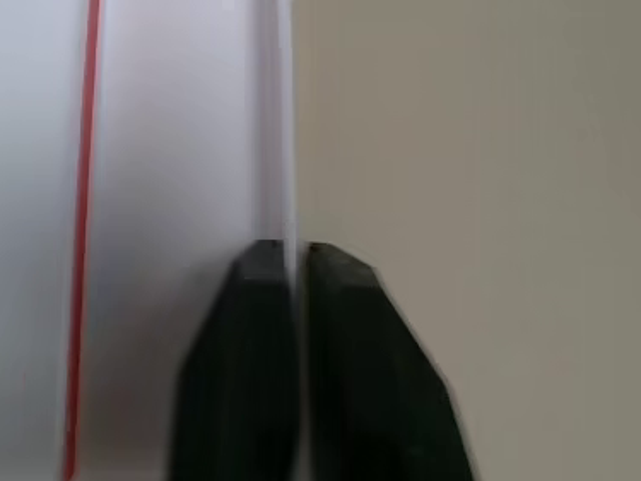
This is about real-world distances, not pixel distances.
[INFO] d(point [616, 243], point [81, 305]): 4 inches.
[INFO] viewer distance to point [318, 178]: 5 inches.
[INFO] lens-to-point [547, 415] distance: 5 inches.
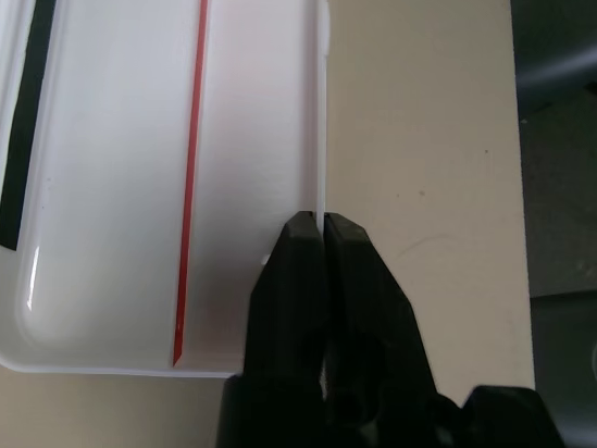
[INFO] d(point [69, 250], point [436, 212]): 4 inches.
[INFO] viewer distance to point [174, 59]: 5 inches.
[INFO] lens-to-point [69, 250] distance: 5 inches.
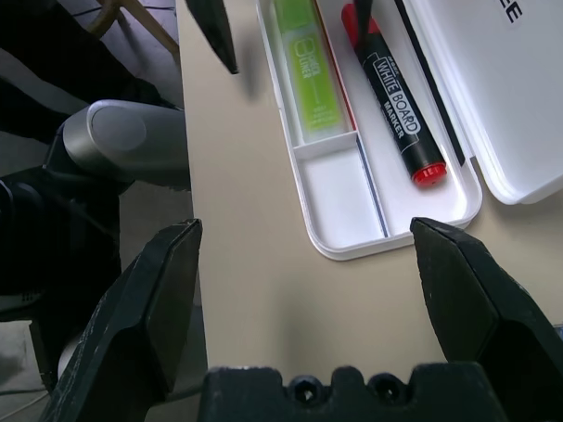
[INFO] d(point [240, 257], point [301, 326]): 2 inches.
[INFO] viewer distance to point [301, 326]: 7 inches.
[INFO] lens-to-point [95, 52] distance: 37 inches.
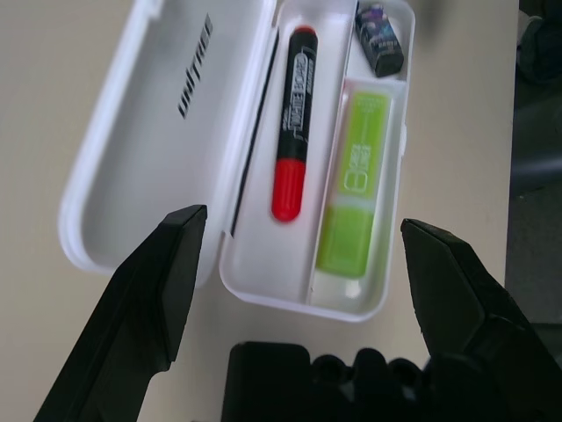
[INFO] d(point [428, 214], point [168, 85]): 6 inches.
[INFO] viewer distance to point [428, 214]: 8 inches.
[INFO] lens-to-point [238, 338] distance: 7 inches.
